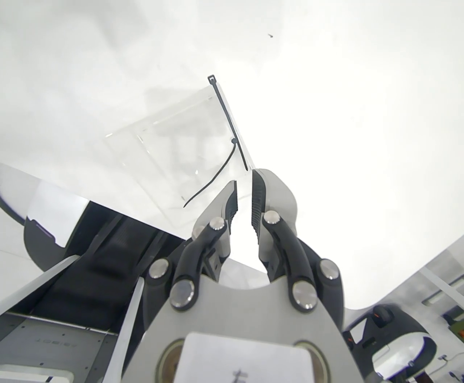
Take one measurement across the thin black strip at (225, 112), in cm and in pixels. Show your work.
Actual size ≈ 9.8 cm
Opposite edges: (210, 75), (248, 169)
Size in pixels = √((248 − 210)² + (169 − 75)²) = 101 px
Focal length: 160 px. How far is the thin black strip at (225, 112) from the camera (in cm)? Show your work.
Depth = focal length × actual size ÷ size in pixels = 160 × 9.8 ÷ 101 = 15.5 cm
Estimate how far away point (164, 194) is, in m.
0.182
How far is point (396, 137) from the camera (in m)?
0.194
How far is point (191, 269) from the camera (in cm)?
6.4
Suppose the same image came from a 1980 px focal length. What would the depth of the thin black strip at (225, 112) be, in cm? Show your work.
Depth = focal length × actual size ÷ size in pixels = 1980 × 9.8 ÷ 101 = 192.1 cm
